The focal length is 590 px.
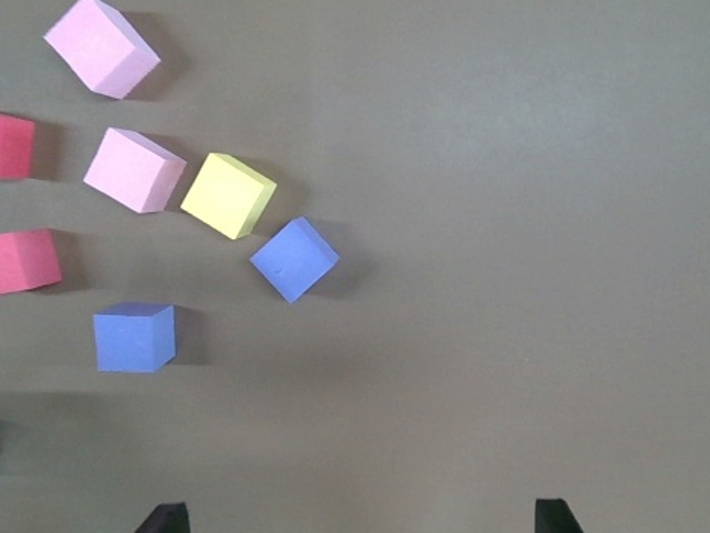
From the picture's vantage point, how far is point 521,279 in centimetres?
62.7

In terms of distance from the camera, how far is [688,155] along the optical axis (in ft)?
1.942

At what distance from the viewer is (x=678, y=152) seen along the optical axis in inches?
23.32

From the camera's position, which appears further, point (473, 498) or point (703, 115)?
point (473, 498)

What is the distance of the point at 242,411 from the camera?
2.232 feet

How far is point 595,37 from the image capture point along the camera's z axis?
585 millimetres

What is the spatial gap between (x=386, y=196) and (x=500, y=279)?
0.152 metres

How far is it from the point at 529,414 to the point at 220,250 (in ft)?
1.285

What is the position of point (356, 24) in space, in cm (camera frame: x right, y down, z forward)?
(0.2, -24.4, 60.6)

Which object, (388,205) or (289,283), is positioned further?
(388,205)

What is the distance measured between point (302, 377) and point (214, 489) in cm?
18.0

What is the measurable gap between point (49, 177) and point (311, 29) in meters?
0.323

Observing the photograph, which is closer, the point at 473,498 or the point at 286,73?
the point at 286,73

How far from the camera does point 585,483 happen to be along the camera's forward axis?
65.4 cm

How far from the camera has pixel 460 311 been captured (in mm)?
639

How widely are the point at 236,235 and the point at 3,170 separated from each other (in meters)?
0.247

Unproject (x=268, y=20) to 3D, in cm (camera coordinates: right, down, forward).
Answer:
(-8.7, -24.9, 61.4)

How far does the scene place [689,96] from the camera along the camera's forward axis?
1.915 ft

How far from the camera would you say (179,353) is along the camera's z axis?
2.219ft

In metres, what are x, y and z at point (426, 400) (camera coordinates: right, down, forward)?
(0.081, 0.153, 0.658)

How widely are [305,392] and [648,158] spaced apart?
45.3 centimetres
